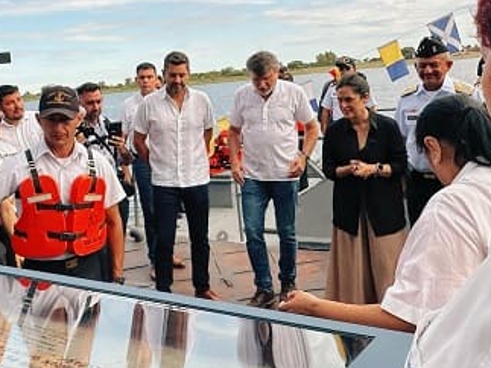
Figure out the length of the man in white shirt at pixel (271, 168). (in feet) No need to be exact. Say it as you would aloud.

five feet

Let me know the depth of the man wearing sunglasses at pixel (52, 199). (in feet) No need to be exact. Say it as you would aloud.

ten feet

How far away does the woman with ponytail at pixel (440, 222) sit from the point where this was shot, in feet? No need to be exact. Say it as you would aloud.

six feet

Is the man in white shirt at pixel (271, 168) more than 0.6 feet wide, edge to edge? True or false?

true

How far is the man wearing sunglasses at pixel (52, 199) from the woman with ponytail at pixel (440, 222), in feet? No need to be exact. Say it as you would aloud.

six feet

